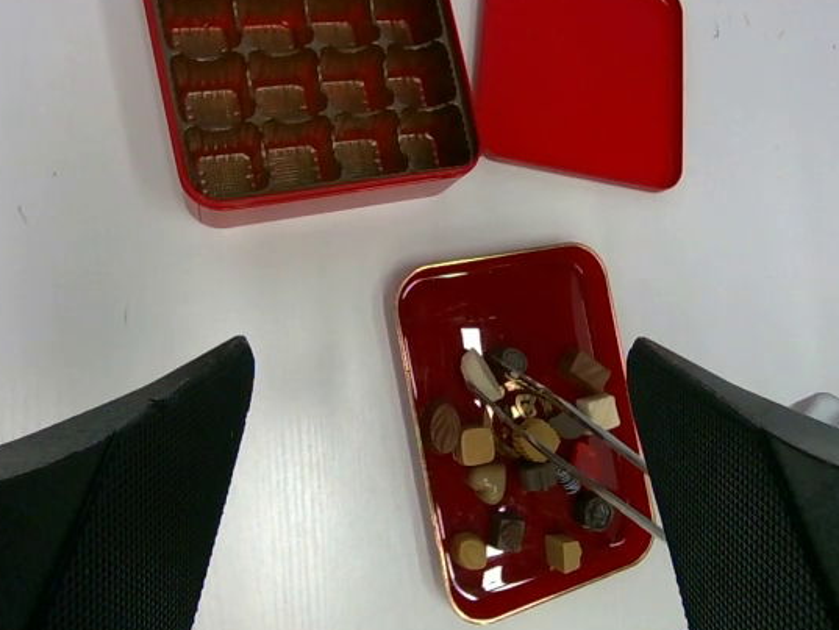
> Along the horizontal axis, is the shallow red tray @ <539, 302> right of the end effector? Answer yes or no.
yes
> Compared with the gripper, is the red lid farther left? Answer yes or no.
no
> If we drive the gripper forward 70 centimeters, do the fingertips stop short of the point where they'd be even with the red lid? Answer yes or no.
no
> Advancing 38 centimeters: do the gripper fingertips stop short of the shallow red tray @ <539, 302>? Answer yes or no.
no
